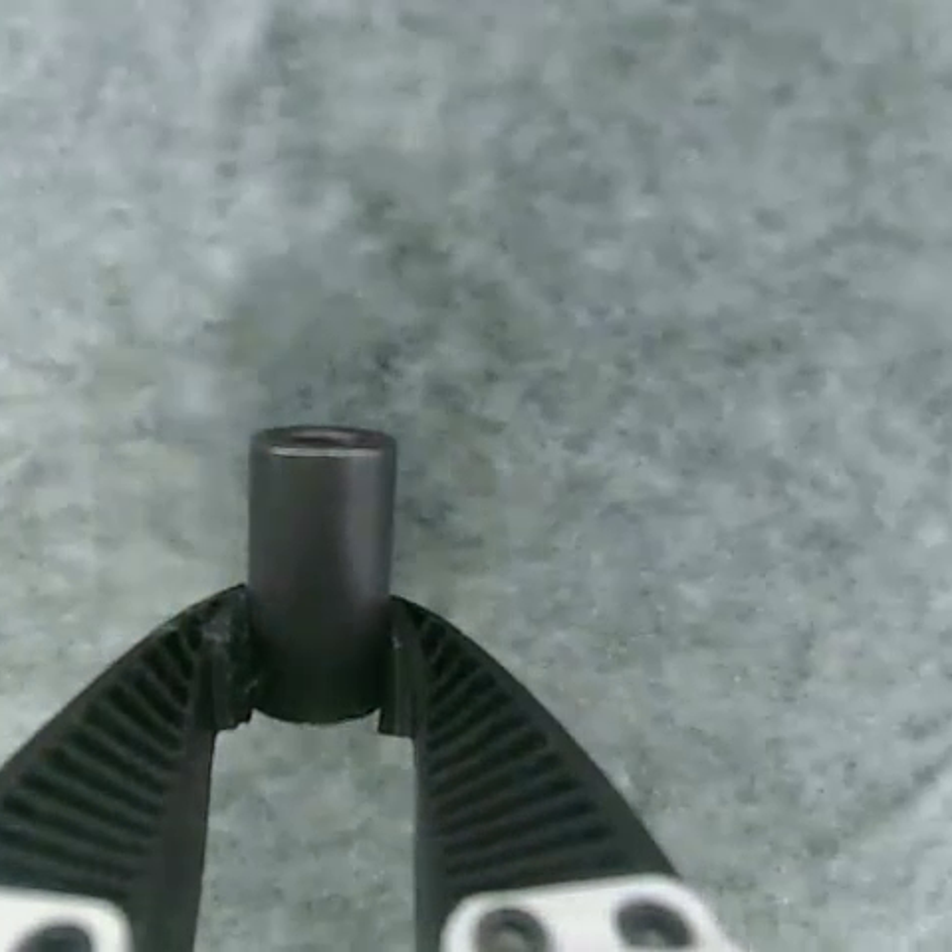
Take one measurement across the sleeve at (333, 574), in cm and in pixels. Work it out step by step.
True span: about 1.8 cm
Edge pixels: (249, 573), (389, 575)
Apparent span = sqrt((389 - 249)^2 + (575 - 573)^2) = 140 px
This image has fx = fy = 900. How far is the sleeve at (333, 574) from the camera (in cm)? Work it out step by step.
Distance = focal length * true span / apparent span = 900 * 1.8 / 140 = 11.6 cm
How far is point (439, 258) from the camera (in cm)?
11.7
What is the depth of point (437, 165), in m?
0.11
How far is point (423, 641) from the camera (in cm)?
11.6
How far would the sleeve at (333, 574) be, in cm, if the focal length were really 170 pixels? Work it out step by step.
Distance = focal length * true span / apparent span = 170 * 1.8 / 140 = 2.2 cm
